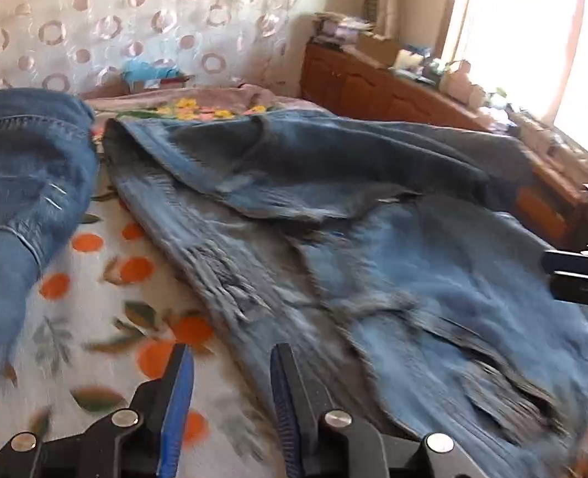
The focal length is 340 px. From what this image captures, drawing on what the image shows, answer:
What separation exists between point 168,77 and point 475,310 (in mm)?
1857

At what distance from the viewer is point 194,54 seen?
1711 mm

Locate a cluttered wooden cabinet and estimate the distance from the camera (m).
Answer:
(379, 84), 1.635 m

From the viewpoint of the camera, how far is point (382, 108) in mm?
1658

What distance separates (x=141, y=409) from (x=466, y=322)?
0.198m

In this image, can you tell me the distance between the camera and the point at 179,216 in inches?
8.32

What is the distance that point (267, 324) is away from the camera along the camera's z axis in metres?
0.165

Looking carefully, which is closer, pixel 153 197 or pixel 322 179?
pixel 153 197

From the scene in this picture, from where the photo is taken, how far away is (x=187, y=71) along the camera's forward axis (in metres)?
1.749

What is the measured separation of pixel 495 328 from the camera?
0.663 ft

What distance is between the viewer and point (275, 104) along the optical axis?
1337 mm

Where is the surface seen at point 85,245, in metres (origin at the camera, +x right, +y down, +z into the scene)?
(-0.129, 0.002, 0.184)

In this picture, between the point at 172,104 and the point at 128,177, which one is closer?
the point at 128,177

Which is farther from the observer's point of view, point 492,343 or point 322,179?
point 322,179

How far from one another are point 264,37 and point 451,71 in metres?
1.096

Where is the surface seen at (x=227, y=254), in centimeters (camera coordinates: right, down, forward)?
(-3.9, 0.9, 19.6)

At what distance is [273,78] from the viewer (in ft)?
6.631

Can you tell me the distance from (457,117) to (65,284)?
1.557 meters

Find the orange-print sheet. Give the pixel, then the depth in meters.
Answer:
[109,344], 0.139 meters
